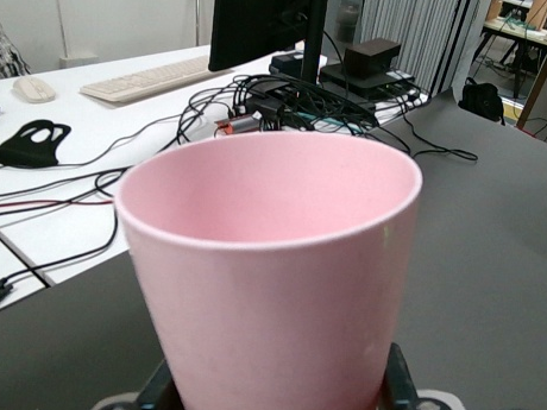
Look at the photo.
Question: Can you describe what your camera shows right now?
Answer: A pink cup fills the foreground, with parts of a dark gripper at the bottom edge. Behind it are a dark grey surface and a white desk with a keyboard, a mouse, a black monitor and a tangle of cables. A black bag and another table are visible in the background at the upper right.

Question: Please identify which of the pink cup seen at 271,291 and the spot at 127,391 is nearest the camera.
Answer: pink cup seen at 271,291

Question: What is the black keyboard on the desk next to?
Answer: The keyboard is actually white or cream; it's next to a mouse.

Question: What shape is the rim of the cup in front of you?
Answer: Round.

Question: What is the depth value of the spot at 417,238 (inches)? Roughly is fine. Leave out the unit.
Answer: 31

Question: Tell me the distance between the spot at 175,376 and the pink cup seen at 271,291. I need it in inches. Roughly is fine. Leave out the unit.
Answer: 2

